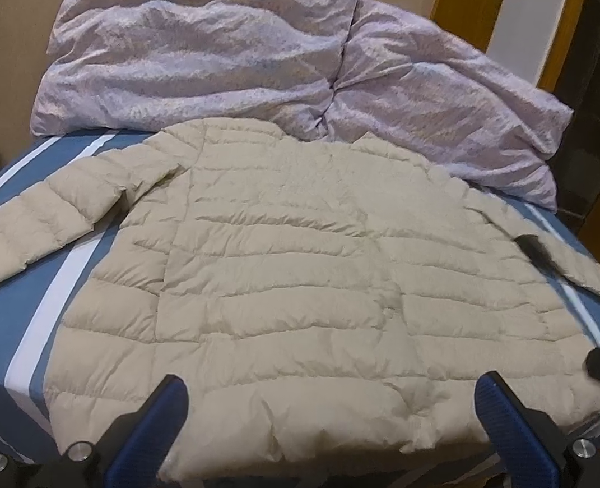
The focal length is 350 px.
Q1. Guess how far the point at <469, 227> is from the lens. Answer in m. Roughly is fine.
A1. 0.46 meters

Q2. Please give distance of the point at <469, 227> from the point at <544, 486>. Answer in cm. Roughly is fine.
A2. 46 centimeters

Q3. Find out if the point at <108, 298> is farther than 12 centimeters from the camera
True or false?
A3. true

